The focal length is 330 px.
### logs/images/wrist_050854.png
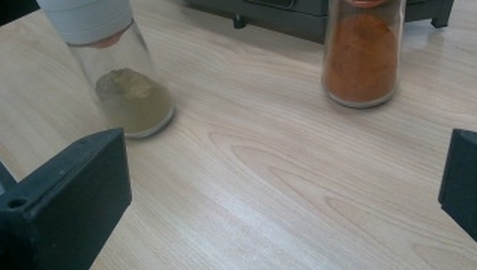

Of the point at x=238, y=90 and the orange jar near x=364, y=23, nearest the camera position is the orange jar near x=364, y=23.
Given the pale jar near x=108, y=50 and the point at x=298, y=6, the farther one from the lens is the point at x=298, y=6.
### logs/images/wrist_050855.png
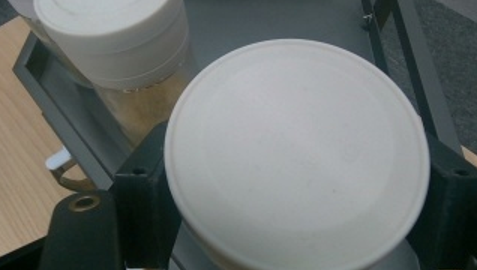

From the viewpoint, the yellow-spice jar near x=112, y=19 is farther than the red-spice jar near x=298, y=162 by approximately 5.5 cm.
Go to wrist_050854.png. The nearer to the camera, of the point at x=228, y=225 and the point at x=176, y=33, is the point at x=228, y=225.
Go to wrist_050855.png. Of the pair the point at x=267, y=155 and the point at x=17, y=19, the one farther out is the point at x=17, y=19.
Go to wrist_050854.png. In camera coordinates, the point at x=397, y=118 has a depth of 27.3 cm.
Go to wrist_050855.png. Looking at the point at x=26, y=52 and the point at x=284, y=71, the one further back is the point at x=26, y=52.
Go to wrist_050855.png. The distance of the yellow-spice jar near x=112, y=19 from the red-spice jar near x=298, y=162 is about 9.2 cm.
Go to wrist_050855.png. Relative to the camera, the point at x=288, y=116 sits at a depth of 6.8 cm.
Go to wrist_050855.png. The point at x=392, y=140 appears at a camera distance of 6.5 cm.
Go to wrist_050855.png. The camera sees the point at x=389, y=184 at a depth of 6.0 cm.
